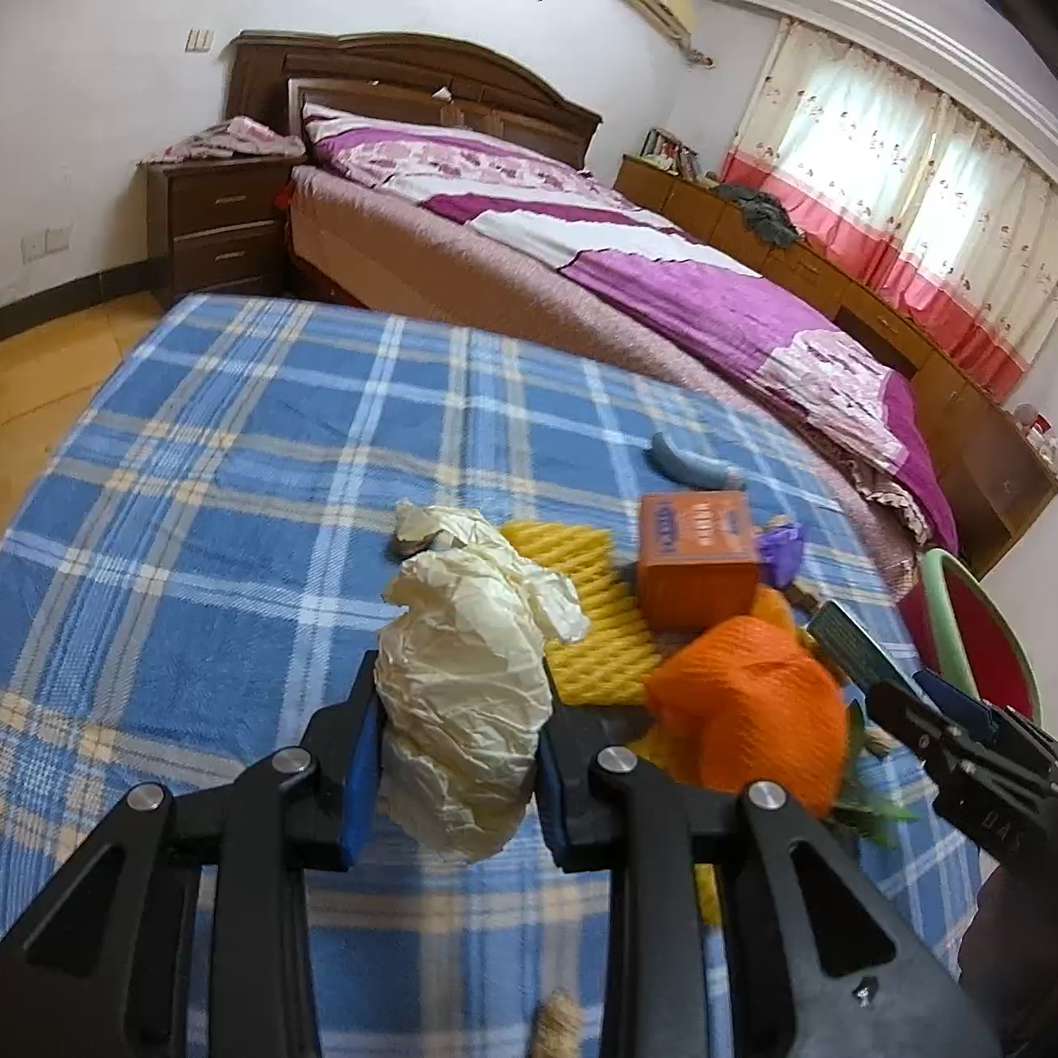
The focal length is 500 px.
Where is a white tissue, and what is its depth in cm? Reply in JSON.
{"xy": [460, 662], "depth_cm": 8.9}
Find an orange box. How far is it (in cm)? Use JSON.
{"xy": [700, 563], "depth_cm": 17.4}
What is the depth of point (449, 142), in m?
1.46
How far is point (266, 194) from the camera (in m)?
1.19
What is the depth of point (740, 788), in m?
0.12
